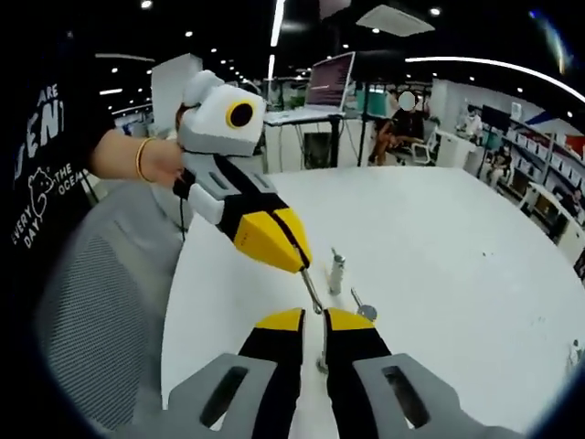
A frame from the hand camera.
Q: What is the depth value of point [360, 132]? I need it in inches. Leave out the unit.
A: 74
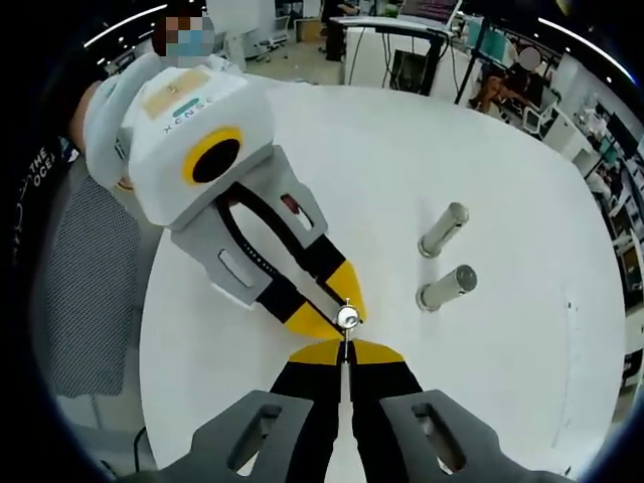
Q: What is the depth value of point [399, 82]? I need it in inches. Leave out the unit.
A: 65
